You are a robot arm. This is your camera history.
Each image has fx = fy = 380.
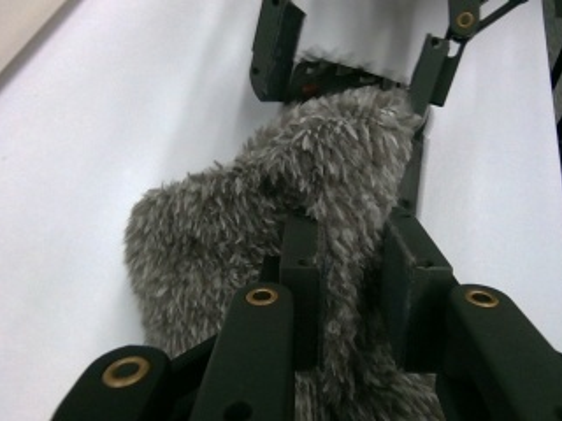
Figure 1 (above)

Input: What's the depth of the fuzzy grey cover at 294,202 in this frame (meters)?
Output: 0.097 m.
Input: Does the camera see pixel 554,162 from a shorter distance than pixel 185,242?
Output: No.
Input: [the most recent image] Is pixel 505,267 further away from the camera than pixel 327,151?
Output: Yes.
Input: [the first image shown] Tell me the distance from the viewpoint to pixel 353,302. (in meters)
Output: 0.092 m.
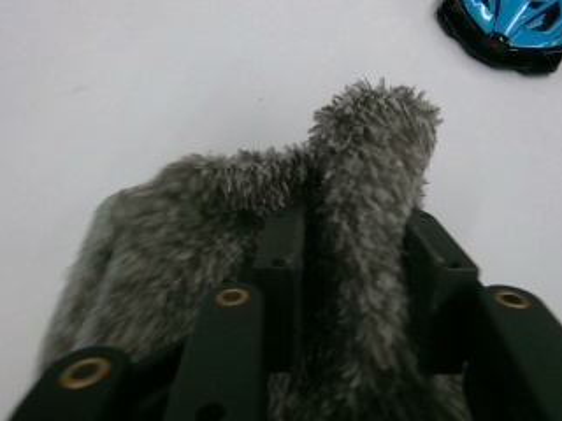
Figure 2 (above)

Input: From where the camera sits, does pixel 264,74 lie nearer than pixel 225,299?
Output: No.
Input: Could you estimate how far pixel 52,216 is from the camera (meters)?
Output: 0.160 m.
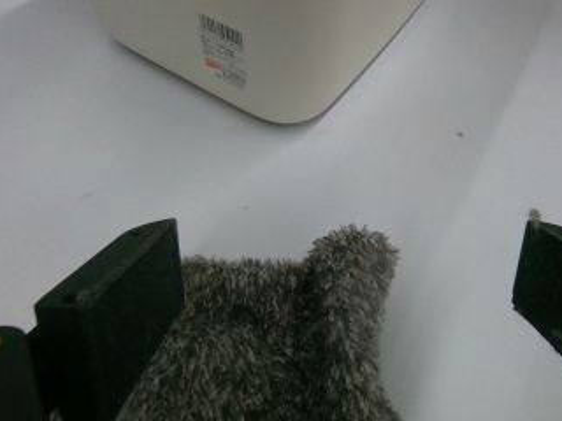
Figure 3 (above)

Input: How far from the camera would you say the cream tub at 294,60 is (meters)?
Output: 0.182 m.
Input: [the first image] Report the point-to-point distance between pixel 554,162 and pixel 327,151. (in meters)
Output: 0.170 m.
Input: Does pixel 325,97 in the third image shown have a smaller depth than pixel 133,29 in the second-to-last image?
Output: No.
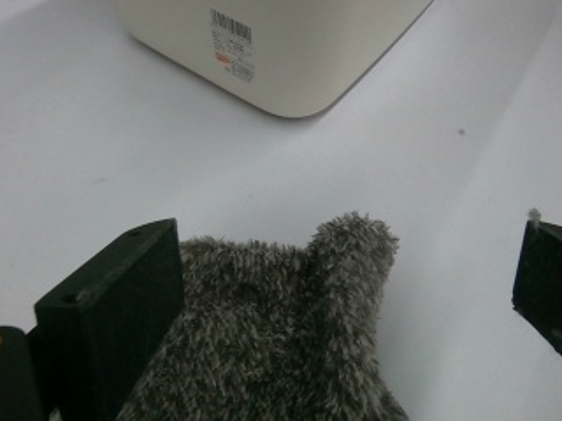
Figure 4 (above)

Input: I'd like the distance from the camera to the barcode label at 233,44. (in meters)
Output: 0.206 m.
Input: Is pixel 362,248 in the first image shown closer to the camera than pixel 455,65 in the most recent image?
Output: Yes.
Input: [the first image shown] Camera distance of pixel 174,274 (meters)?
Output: 0.120 m.
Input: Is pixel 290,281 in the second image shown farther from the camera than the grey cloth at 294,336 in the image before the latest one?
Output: No.
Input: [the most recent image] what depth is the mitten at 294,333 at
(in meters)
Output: 0.139 m.
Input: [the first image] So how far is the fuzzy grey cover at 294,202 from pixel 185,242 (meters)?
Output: 0.038 m.
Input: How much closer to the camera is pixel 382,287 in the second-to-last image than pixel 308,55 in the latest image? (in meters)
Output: 0.060 m.
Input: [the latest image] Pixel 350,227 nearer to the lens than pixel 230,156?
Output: Yes.
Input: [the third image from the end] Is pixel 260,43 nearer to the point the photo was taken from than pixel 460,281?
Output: No.
